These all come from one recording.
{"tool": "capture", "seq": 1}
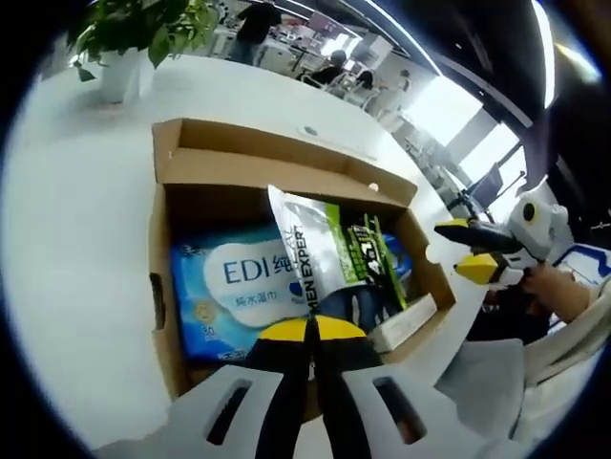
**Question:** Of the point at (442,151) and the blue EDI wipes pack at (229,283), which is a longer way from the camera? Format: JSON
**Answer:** {"answer": "point at (442,151)"}

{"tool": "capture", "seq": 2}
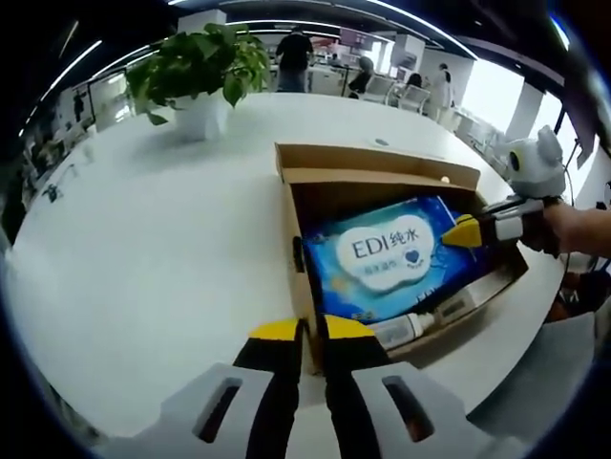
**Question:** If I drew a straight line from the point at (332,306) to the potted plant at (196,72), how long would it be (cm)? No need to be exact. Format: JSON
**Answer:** {"answer_cm": 45}

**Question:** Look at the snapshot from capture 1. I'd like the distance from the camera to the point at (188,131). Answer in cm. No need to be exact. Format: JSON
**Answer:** {"answer_cm": 20}

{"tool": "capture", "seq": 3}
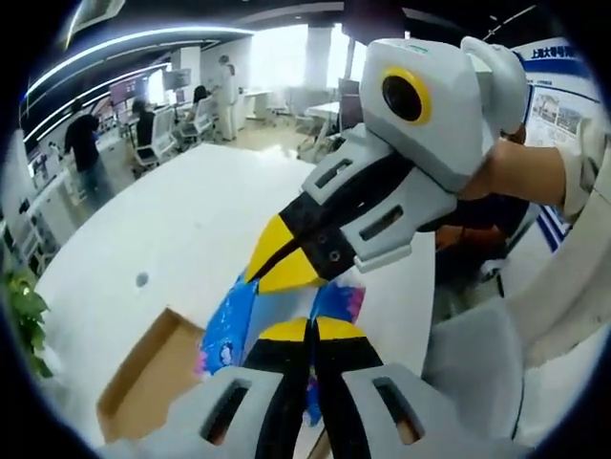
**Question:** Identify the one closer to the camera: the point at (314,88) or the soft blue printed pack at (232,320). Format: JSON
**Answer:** {"answer": "soft blue printed pack at (232,320)"}

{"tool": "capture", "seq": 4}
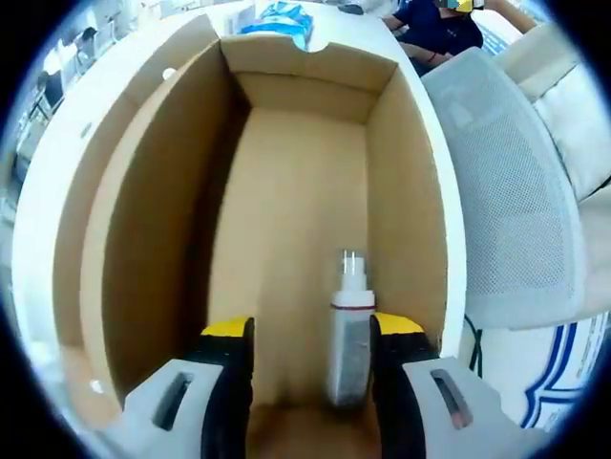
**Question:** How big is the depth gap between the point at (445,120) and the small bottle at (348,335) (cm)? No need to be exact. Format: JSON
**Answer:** {"answer_cm": 15}

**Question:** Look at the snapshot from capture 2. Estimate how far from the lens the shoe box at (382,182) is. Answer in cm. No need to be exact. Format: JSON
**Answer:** {"answer_cm": 20}

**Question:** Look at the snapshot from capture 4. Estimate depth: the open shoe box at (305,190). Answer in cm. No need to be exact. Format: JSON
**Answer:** {"answer_cm": 17}

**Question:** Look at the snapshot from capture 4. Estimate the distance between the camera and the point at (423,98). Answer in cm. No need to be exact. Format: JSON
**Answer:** {"answer_cm": 10}

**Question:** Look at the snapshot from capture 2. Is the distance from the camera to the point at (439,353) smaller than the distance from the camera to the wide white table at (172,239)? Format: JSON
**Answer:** {"answer": true}

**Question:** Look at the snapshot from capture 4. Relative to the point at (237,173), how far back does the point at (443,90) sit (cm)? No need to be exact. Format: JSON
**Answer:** {"answer_cm": 9}

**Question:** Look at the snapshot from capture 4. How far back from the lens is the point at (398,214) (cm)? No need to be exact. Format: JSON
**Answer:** {"answer_cm": 12}

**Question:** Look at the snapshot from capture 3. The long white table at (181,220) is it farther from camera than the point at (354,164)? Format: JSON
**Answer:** {"answer": true}

